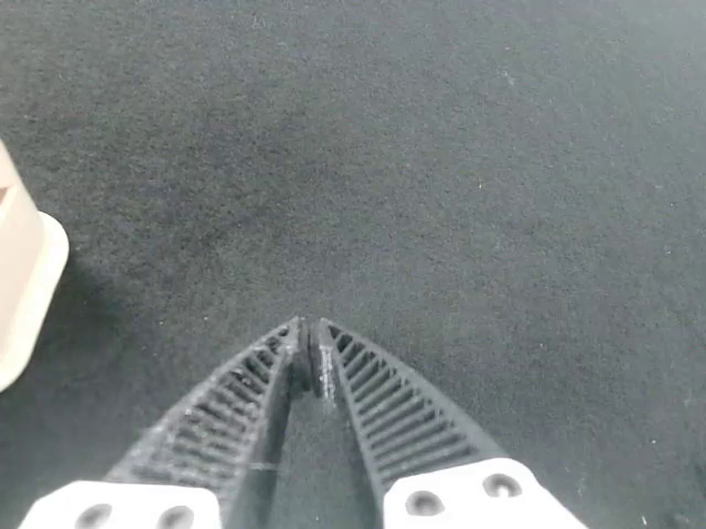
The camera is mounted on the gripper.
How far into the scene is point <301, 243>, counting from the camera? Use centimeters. 21.2 centimeters
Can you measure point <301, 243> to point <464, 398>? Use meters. 0.090 meters
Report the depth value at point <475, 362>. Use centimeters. 20.2 centimeters
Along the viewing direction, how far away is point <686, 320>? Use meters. 0.234 meters
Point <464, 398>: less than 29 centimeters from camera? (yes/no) Yes
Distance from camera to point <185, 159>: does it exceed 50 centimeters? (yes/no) No
